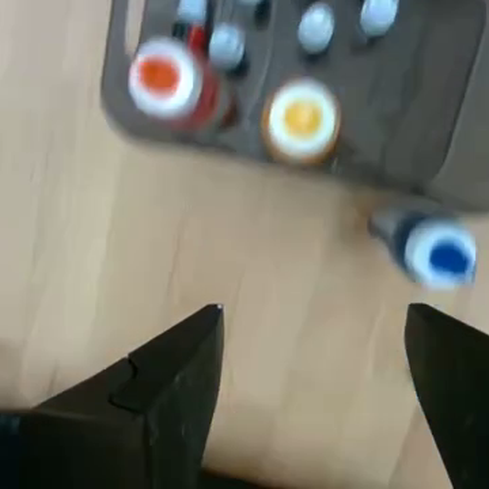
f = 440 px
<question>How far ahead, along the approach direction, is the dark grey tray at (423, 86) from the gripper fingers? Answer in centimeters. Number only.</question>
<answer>18.9</answer>
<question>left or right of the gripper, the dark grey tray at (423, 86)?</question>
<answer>right</answer>
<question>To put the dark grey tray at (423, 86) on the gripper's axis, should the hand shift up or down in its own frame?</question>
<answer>up</answer>
